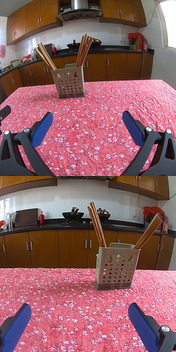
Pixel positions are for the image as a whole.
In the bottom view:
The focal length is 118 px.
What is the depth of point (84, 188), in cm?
163.7
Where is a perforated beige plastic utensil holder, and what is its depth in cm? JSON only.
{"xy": [116, 269], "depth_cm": 36.0}
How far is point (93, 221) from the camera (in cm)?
27.8
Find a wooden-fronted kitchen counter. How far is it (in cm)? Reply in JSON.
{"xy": [42, 246], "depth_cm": 144.6}
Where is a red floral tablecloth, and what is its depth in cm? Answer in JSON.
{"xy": [61, 319], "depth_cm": 26.4}
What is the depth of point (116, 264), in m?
0.352
